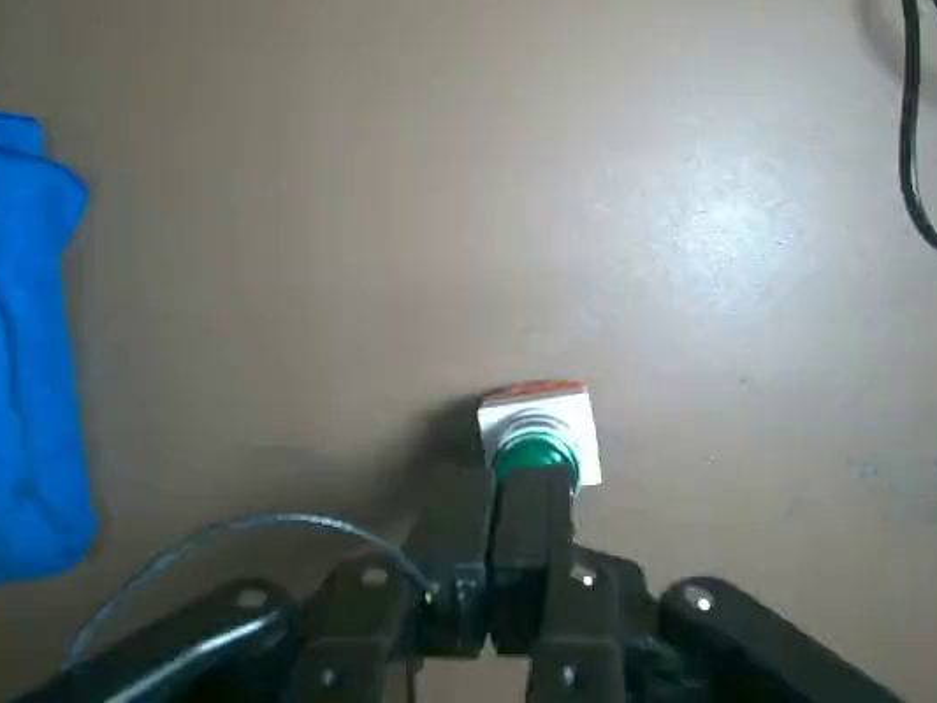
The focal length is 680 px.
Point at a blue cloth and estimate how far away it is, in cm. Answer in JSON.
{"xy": [34, 491], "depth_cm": 24.8}
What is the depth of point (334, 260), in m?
0.264
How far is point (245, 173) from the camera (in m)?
0.262
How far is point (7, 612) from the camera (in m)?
0.273
